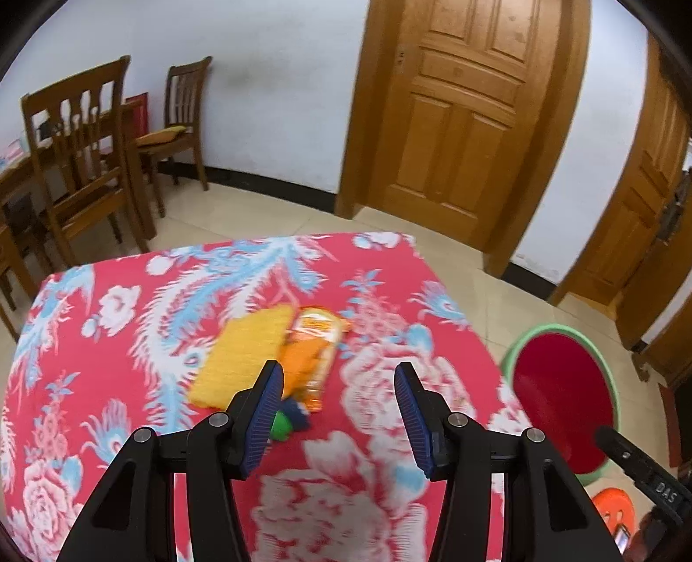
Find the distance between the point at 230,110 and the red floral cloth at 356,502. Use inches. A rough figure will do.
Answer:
Around 71 inches
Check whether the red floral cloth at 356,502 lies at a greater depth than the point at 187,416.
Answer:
No
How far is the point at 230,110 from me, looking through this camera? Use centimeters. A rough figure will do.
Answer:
Around 129 centimeters
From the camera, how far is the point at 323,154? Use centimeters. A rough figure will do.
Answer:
Around 132 centimeters
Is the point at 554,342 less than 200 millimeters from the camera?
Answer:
No
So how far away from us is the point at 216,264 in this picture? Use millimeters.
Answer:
Around 290 millimeters
